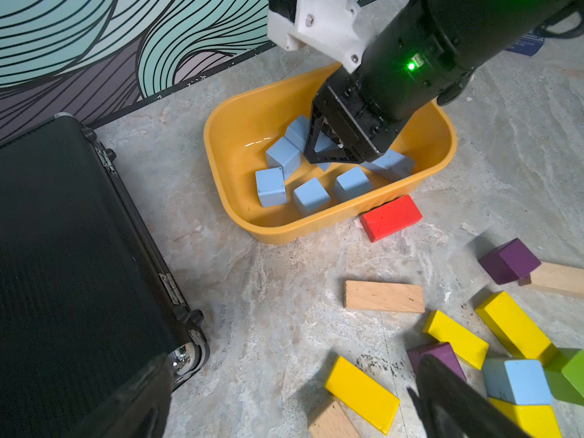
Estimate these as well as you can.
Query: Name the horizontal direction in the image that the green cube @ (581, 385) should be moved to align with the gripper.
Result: Left.
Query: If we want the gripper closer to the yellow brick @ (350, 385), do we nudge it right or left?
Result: Right.
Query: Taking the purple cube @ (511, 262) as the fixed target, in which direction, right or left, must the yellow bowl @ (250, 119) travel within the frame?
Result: Right.
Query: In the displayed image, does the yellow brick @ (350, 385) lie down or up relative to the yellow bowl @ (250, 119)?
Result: Down.
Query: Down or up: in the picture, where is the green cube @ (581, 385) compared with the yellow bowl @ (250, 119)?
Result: Down.
